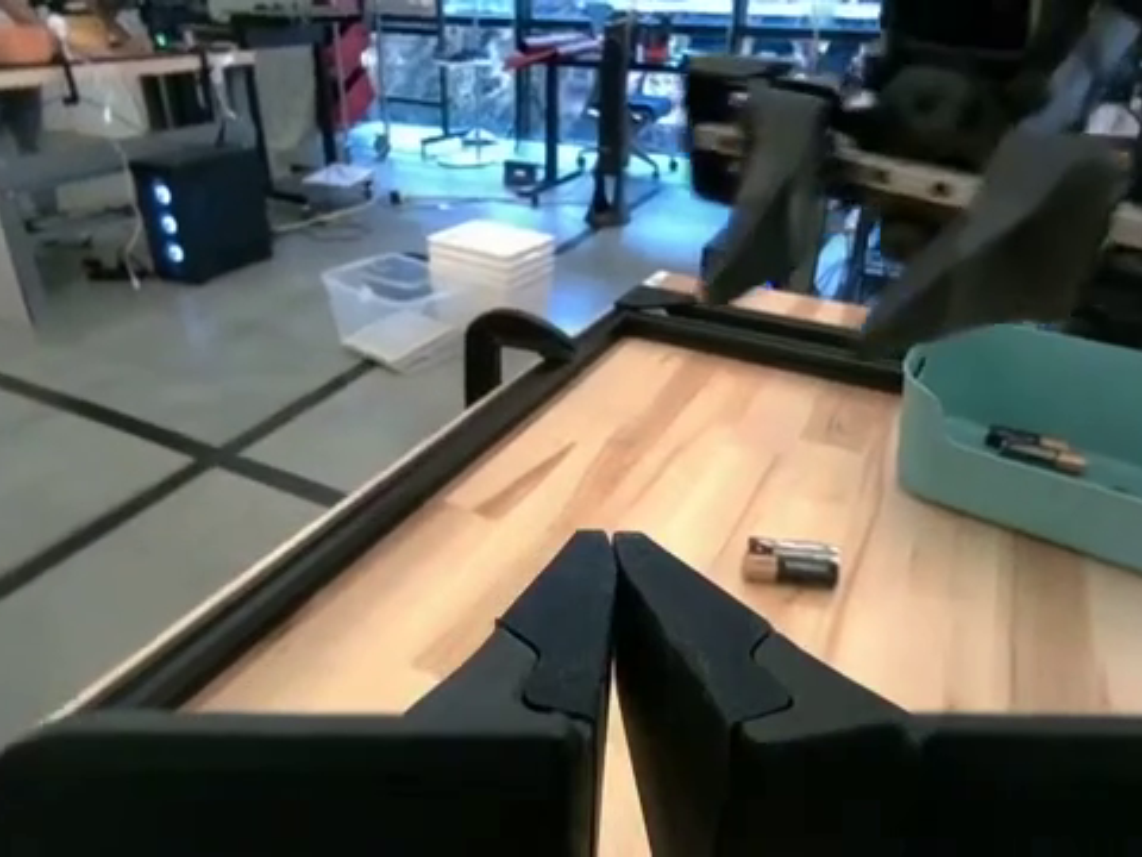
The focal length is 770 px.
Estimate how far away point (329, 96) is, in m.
4.286
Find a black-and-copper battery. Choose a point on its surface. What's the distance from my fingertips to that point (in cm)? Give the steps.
Where the fingertips would meet: at (616, 570), depth ≈ 11.0 cm
Black-and-copper battery: at (783, 560), depth ≈ 41.0 cm
Ahead = object depth - fingertip depth = 41.0 - 11.0 = 30.0 cm
Right of the fingertips ≈ 11.7 cm
Down from the fingertips ≈ 4.7 cm
Straight-line distance = √(ahead² + right² + down²) = √(30.0² + 11.7² + 4.7²) = 32.5 cm
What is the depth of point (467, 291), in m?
2.718
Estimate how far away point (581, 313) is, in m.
2.999
